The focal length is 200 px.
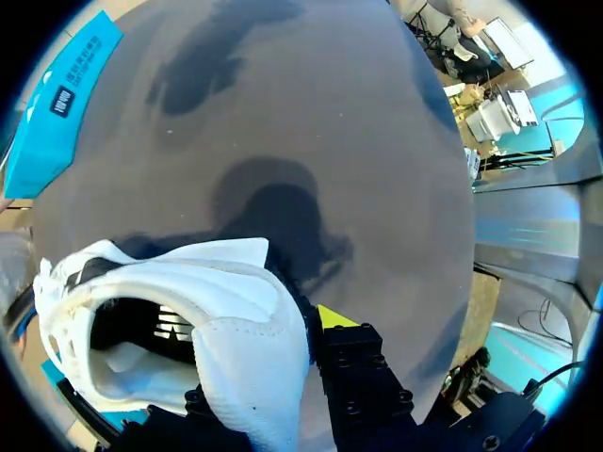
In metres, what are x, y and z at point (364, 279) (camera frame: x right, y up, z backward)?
(0.069, -0.052, -0.202)

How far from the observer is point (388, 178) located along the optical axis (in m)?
0.198

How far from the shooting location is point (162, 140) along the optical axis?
170 mm

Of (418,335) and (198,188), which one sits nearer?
(198,188)

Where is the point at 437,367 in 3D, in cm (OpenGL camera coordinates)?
(24.9, -24.8, -22.9)

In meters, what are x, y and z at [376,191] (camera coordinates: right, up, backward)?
(0.081, 0.041, -0.197)

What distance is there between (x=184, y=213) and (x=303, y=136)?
5.72 inches

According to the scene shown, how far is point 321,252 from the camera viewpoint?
195 mm

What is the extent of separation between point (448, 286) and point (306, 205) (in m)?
0.231

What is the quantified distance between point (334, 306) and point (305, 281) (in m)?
0.044

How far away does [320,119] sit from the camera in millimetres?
187

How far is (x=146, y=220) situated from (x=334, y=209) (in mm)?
207

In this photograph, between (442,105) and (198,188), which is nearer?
(198,188)

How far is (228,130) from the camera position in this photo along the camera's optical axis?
7.02 inches

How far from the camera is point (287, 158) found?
0.186 meters

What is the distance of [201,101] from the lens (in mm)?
172

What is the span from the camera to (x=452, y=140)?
8.11 inches

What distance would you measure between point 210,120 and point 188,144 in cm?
3.5

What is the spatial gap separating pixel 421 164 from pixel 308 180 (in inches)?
5.70

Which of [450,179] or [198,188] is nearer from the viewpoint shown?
[198,188]

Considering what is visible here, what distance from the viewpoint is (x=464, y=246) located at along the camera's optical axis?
216mm
